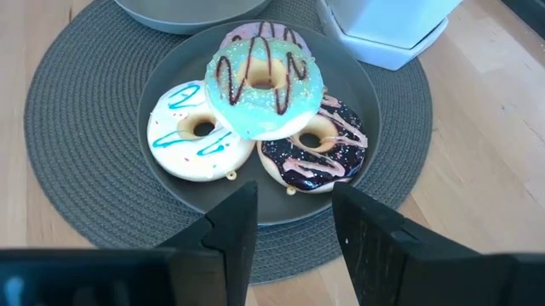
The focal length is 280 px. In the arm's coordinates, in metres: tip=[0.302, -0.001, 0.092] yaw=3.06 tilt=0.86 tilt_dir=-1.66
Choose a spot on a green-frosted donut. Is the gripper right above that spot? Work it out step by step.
Green-frosted donut: pixel (265, 85)
Spot straight below the gripper: (286, 246)
Error right in the picture ≈ -0.016 m
Error up in the picture ≈ 0.101 m
Picture right, in the arm's axes = (cos(yaw), sin(yaw)) = (cos(3.06), sin(3.06)) = (-0.997, 0.082)
Picture up, in the arm's axes = (-sin(yaw), cos(yaw)) = (-0.082, -0.997)
Move = error right × picture right + error up × picture up = -0.016 × (-0.997, 0.082) + 0.101 × (-0.082, -0.997) = (0.008, -0.102) m
New position = tip + move = (0.302, -0.001) + (0.008, -0.102) = (0.310, -0.103) m
Distance to move = √(0.008² + (-0.102)²) = 0.102 m
Lined up (within 0.02 m)? 0.102 ≥ 0.02, so no
